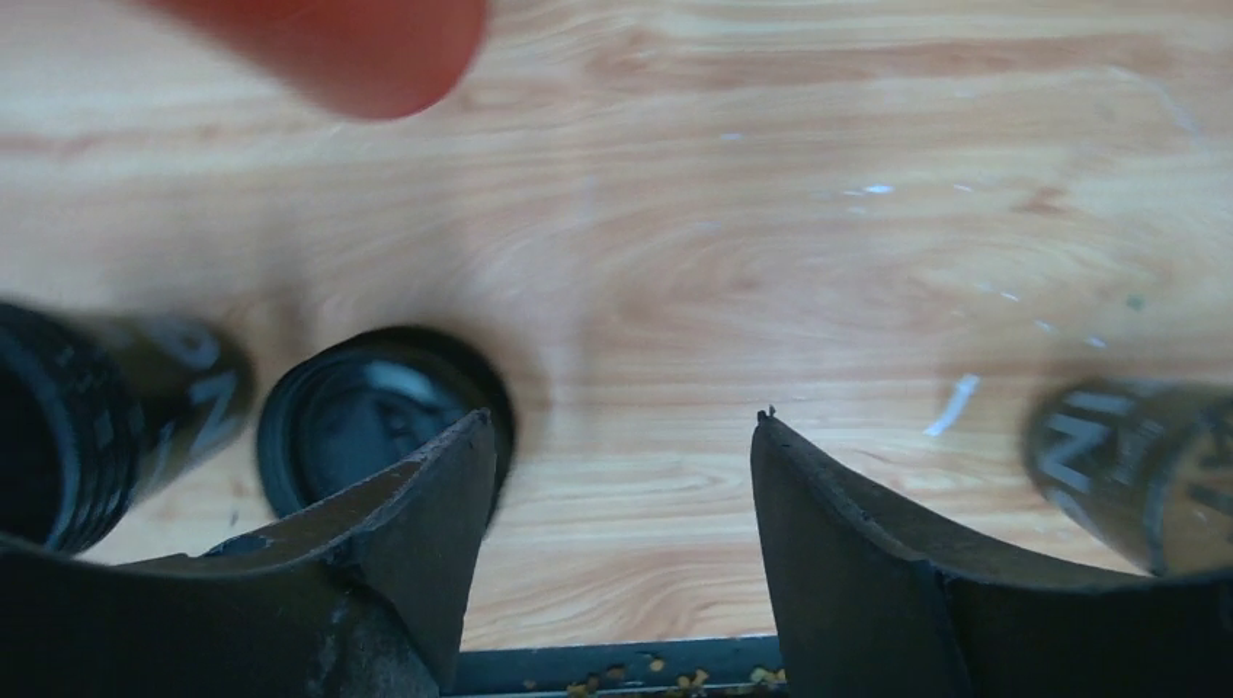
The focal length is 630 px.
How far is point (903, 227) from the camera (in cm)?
28.2
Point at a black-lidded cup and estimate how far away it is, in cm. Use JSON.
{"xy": [378, 416], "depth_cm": 23.4}
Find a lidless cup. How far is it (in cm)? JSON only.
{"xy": [1134, 466], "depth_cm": 21.5}
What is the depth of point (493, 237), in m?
0.282
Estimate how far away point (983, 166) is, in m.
0.279
